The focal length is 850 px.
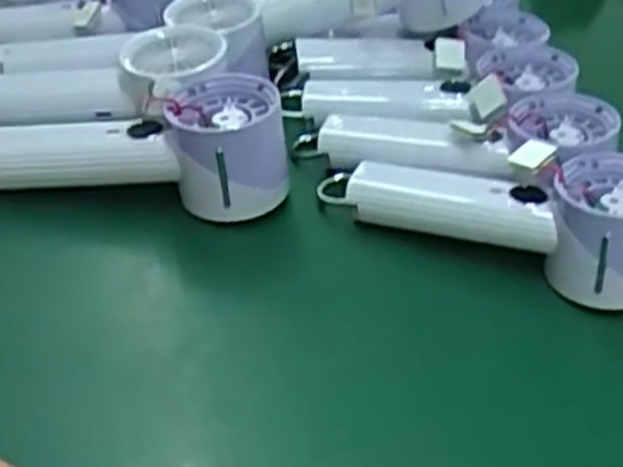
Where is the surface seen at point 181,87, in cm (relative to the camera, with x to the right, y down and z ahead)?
(-7.1, -8.0, 47.0)

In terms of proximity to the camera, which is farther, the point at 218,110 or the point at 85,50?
the point at 85,50

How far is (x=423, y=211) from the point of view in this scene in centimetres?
46.7

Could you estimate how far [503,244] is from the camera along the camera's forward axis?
460mm

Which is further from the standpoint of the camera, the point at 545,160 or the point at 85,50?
the point at 85,50

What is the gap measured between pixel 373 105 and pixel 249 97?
100 millimetres

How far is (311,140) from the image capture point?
1.766 feet

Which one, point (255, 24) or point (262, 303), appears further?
point (255, 24)

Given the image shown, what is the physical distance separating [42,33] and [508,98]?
301 millimetres

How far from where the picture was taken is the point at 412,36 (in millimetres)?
585

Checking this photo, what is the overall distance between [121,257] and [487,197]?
198 mm

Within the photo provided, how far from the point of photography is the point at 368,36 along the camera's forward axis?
593 millimetres

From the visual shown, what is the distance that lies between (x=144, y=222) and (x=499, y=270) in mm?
196

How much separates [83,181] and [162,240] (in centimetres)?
6.3

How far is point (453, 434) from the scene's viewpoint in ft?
1.266

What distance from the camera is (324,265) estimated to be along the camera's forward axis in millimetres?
456

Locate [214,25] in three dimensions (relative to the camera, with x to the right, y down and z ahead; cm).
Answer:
(-5.9, -12.8, 52.6)

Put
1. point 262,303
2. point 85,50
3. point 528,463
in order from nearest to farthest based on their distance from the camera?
1. point 528,463
2. point 262,303
3. point 85,50

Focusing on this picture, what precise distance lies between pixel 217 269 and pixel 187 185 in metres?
0.047

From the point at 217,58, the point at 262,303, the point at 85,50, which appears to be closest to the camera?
the point at 262,303

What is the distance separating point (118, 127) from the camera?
478mm

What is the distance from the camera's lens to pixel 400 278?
17.92 inches

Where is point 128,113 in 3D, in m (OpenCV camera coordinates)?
(-0.103, -0.068, 0.488)
